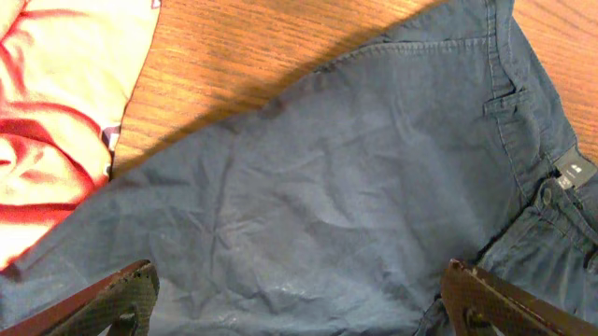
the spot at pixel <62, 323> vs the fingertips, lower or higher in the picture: Lower.
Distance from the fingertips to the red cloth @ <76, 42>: 22 centimetres.
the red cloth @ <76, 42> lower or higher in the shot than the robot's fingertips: Higher.
